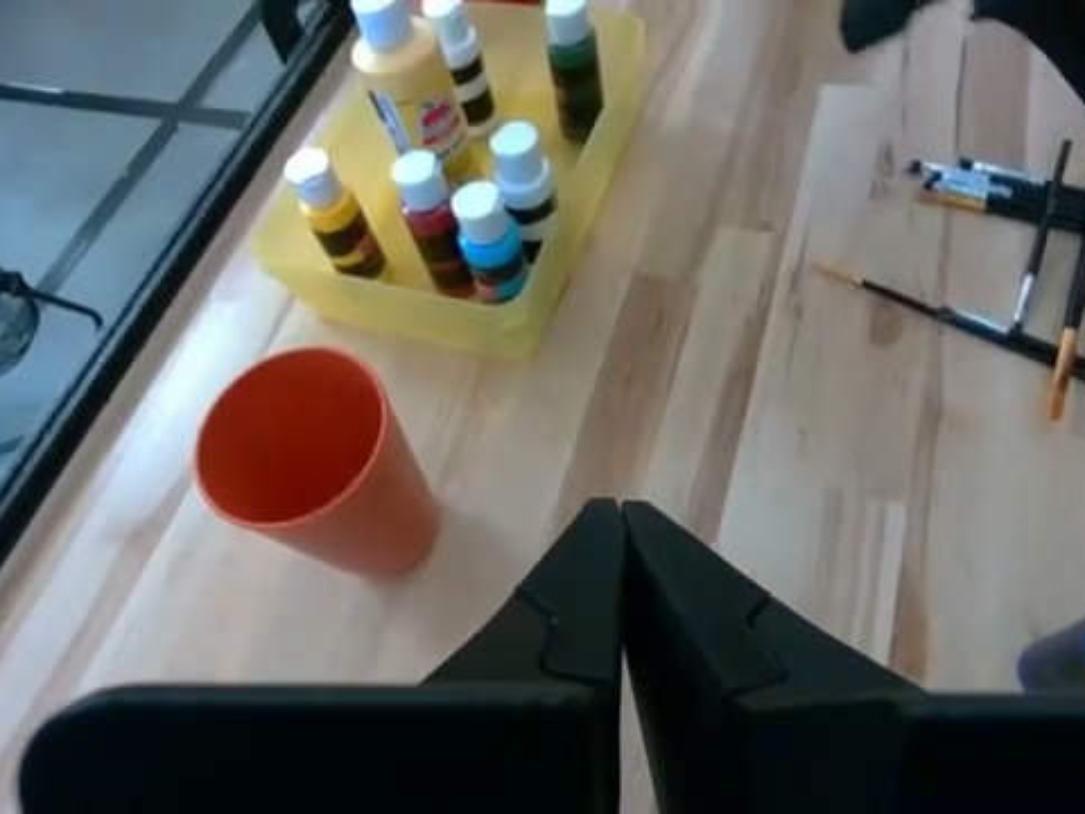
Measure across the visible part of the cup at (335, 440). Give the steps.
Actual size ≈ 8.2 cm
Edges: (291, 546), (368, 365)
Apparent size = √((368 − 291)² + (546 − 365)²) = 197 px
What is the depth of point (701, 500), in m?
0.389
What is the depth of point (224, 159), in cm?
57.2
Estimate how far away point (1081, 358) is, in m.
0.388
